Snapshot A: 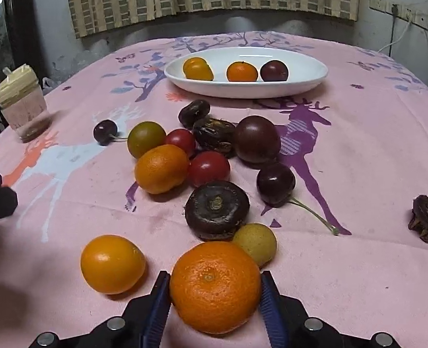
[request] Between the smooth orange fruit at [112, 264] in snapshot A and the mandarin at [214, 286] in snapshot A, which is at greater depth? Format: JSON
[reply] {"answer": "smooth orange fruit"}
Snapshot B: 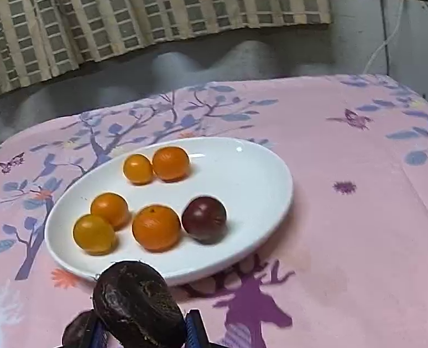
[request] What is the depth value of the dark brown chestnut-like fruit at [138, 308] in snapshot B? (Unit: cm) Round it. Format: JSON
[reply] {"answer_cm": 10}
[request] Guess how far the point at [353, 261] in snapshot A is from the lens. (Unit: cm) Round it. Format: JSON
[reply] {"answer_cm": 13}
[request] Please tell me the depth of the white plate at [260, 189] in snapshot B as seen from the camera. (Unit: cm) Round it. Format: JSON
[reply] {"answer_cm": 35}
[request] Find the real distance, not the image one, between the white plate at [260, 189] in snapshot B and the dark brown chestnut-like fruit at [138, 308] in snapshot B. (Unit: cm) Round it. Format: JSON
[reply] {"answer_cm": 27}
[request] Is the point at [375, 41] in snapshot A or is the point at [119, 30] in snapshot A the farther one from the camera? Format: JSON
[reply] {"answer": "point at [119, 30] in snapshot A"}
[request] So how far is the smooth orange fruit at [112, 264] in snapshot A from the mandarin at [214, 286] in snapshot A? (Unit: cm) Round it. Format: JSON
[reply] {"answer_cm": 6}
